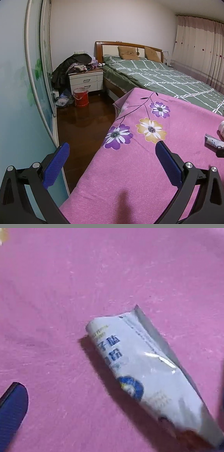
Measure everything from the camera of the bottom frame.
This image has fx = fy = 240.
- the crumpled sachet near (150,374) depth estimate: 11.9 cm
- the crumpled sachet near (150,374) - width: 3.0 cm
